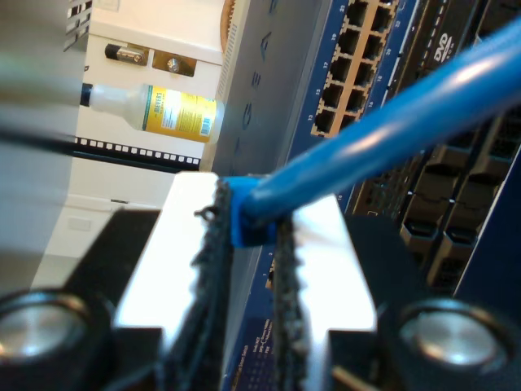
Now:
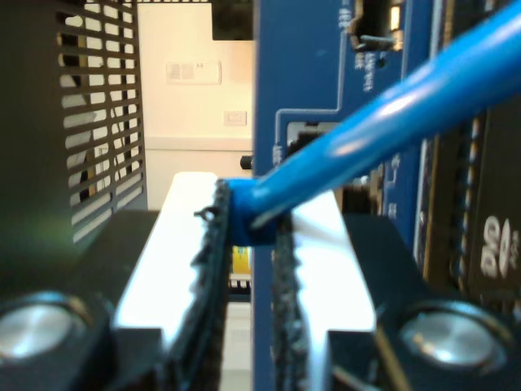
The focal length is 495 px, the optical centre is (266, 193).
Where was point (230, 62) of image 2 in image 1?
out of view
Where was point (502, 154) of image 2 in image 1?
[460, 13]
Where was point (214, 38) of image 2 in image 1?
out of view
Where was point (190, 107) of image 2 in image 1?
out of view
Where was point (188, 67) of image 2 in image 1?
out of view
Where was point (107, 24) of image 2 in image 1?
out of view
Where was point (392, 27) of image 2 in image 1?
out of view
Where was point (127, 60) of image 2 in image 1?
out of view
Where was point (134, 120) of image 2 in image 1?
out of view
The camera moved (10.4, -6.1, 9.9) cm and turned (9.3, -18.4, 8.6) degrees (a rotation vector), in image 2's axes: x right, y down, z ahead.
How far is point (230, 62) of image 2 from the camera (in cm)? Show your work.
Match in image 1: out of view, so can't triangulate
Estimated depth ≈ 245.6 cm
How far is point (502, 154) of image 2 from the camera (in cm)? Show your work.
Match in image 1: (460, 13)
Lens distortion: small
Corrected for the turn = (460, 13) rotated by (-9.3, 18.4, -8.6) degrees = (629, 32)
Parallax in x = 629 − 502 = 127 px
Pixels from centre = 629 − 266 = 363 px
Depth = (focal length × move right − pixels from centre × move ahead) ÷ parallax = (495 × 10.4 − 363 × 9.9) ÷ 127 = (5148 − 3593.7) ÷ 127 = 1554.3 ÷ 127 = 12.2 cm
